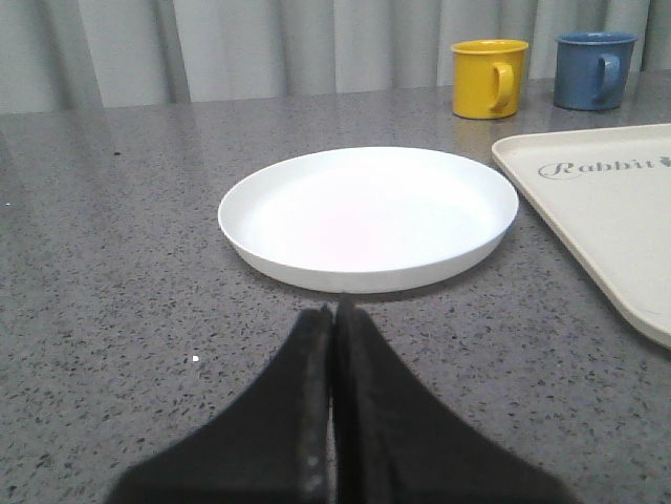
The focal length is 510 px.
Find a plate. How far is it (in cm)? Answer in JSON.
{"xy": [362, 219], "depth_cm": 34.2}
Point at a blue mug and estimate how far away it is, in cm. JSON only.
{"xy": [592, 58], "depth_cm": 51.7}
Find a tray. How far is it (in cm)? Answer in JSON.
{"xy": [598, 184], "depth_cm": 36.6}
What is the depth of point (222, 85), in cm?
69.7
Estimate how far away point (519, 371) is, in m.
0.210
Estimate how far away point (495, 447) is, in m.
0.065
